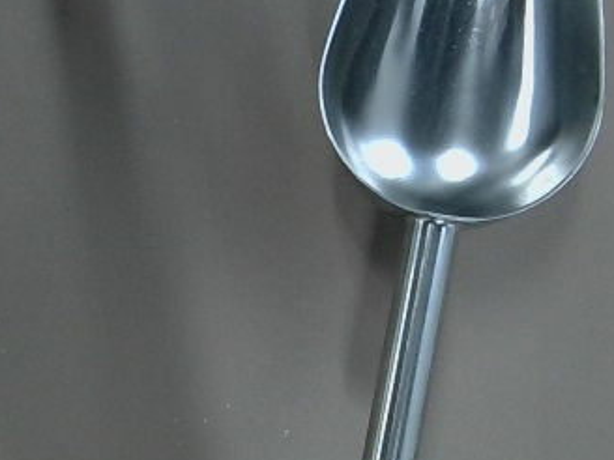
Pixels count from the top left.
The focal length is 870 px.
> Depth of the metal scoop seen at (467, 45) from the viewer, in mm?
327 mm.
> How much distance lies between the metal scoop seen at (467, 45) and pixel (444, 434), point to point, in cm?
14.9 cm.
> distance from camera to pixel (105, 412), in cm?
34.3 cm.
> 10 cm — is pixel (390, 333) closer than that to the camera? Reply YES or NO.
NO.
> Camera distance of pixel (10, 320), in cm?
34.4 cm.
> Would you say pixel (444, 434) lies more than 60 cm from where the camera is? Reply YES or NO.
NO.
